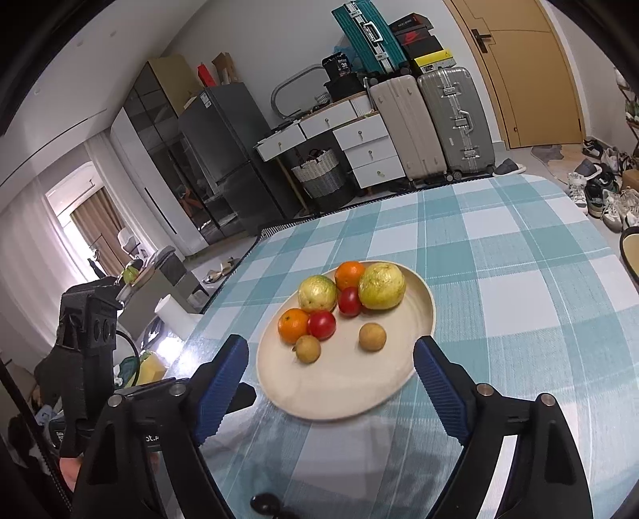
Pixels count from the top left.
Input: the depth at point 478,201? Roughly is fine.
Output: 35 cm
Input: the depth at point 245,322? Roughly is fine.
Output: 39 cm
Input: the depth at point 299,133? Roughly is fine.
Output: 154 cm
